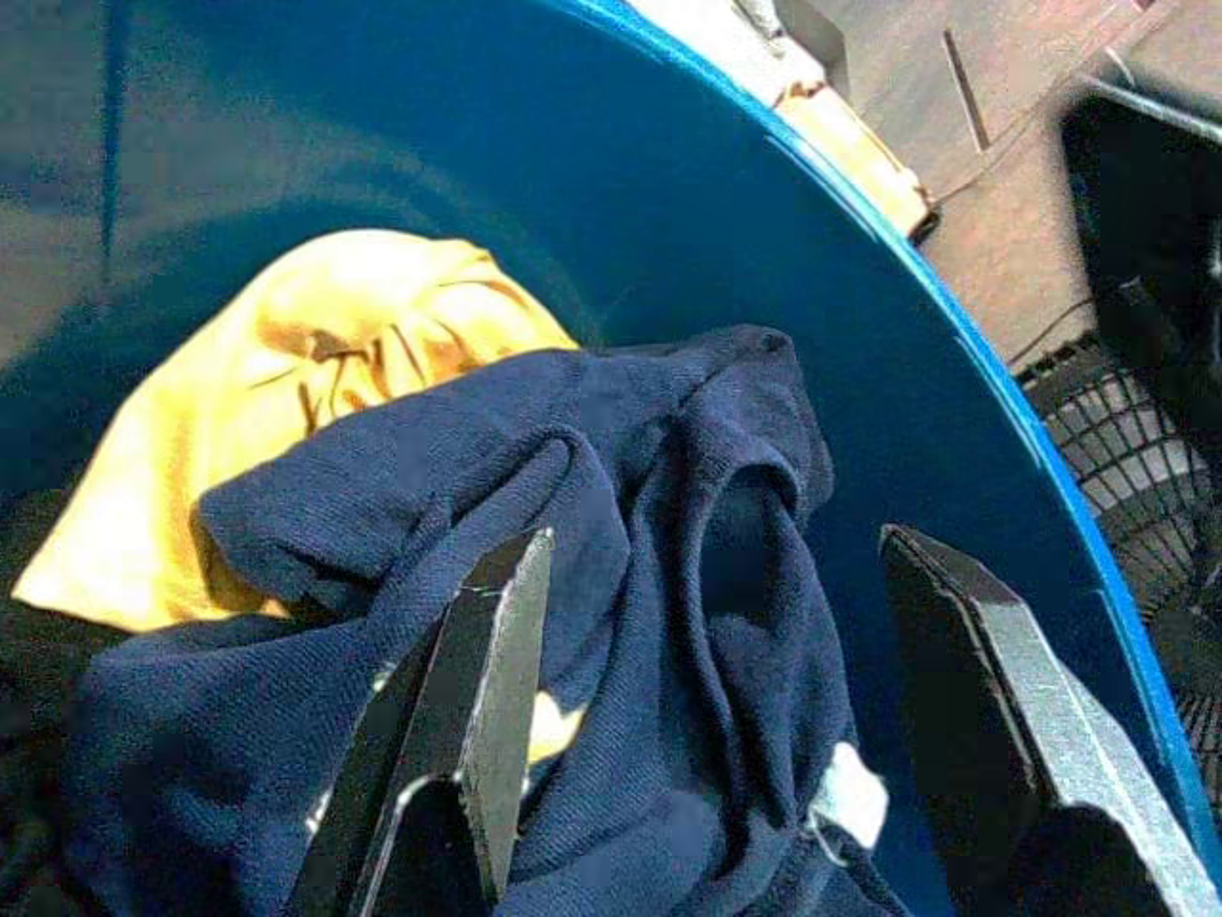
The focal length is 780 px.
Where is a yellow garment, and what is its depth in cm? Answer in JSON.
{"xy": [367, 316], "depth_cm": 21.5}
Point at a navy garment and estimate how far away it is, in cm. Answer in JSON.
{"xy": [673, 463], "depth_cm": 22.7}
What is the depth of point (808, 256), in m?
0.263
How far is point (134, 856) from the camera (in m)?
0.143
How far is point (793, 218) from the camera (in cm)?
25.7
